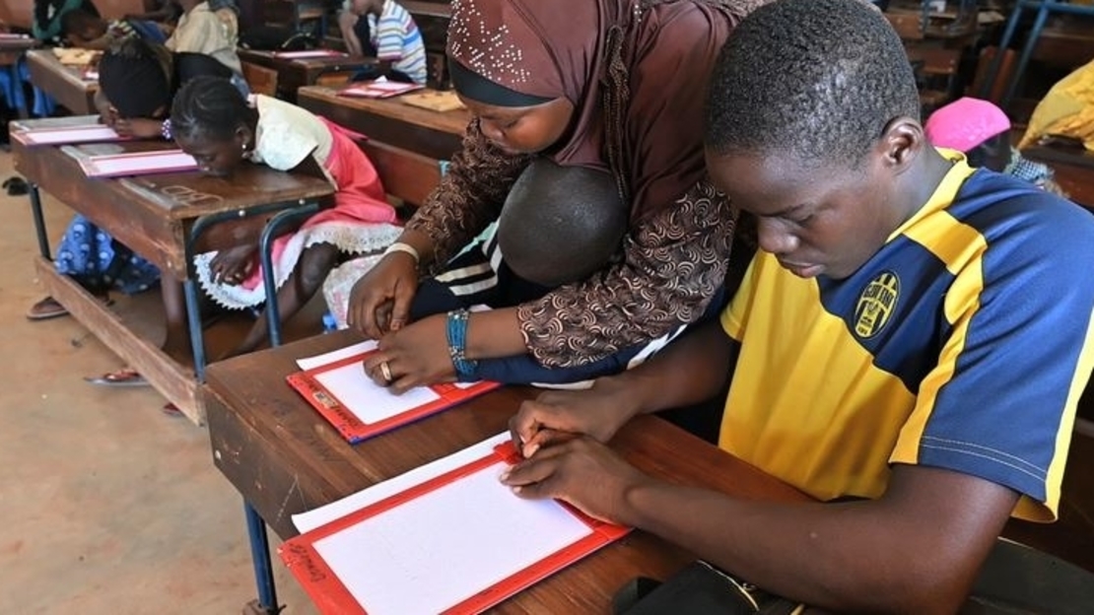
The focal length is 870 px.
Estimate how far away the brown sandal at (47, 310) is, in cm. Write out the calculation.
Edge pixels: (26, 318), (67, 310)
Real size ≈ 15.3 cm
Size in the image = √((67 − 26)² + (318 − 310)²) = 42 px
Distance = focal length × real size ÷ size in the image = 870 × 15.3 ÷ 42 = 316.9 cm
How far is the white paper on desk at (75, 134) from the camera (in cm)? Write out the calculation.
Edge pixels: (13, 137), (117, 132)
Real size ≈ 31.9 cm
Size in the image = √((117 − 13)² + (137 − 132)²) = 104 px
Distance = focal length × real size ÷ size in the image = 870 × 31.9 ÷ 104 = 266.9 cm
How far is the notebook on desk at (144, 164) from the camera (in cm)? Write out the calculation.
Edge pixels: (81, 168), (194, 158)
Real size ≈ 30.8 cm
Size in the image = √((194 − 81)² + (168 − 158)²) = 113 px
Distance = focal length × real size ÷ size in the image = 870 × 30.8 ÷ 113 = 237.1 cm
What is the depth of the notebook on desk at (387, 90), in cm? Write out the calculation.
Edge pixels: (342, 89), (422, 88)
Real size ≈ 28.5 cm
Size in the image = √((422 − 342)² + (89 − 88)²) = 80 px
Distance = focal length × real size ÷ size in the image = 870 × 28.5 ÷ 80 = 309.9 cm
